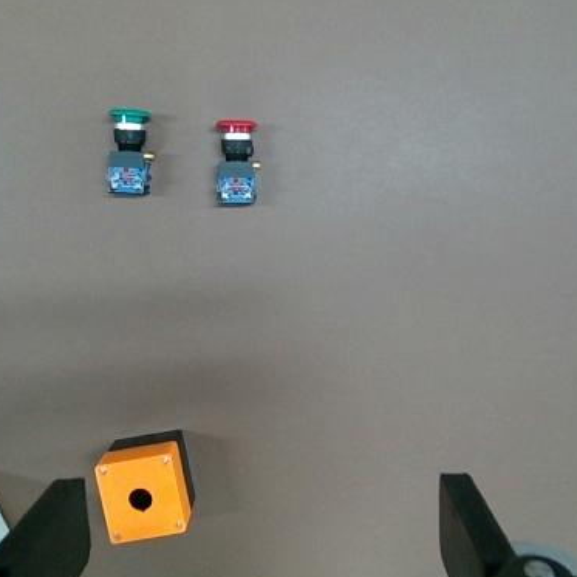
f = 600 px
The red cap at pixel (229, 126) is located 43.8 cm from the end effector's fingertips.
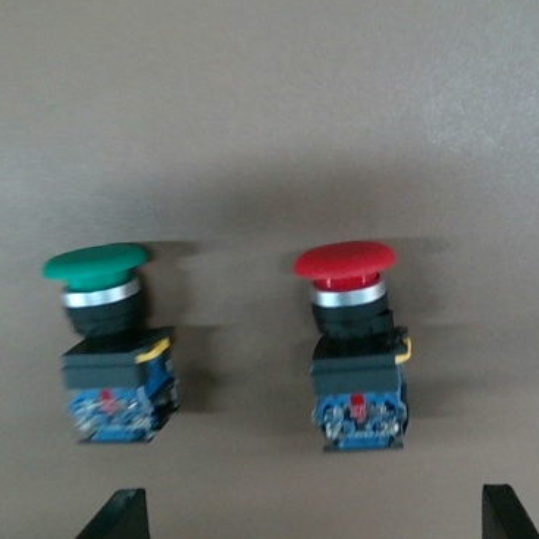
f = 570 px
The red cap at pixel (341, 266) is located 8.3 cm from the end effector's fingertips.
